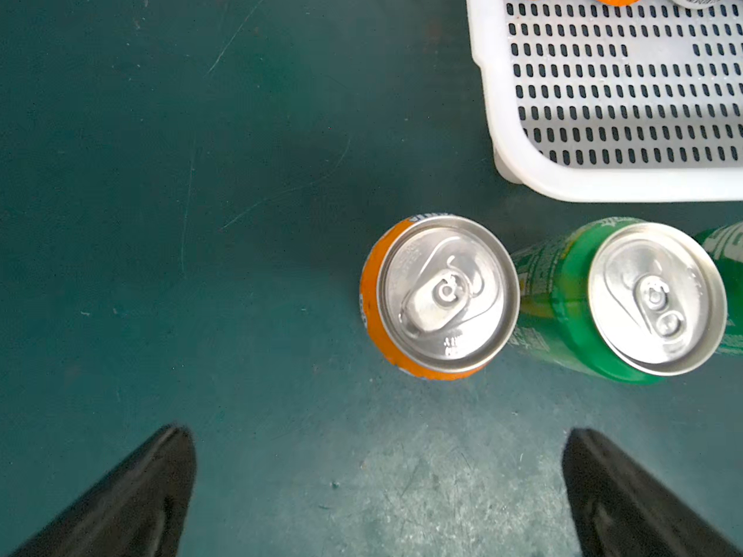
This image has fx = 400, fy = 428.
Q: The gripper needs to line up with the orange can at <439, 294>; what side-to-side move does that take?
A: 0.022 metres to the right
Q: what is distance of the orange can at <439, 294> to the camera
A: 0.145 metres
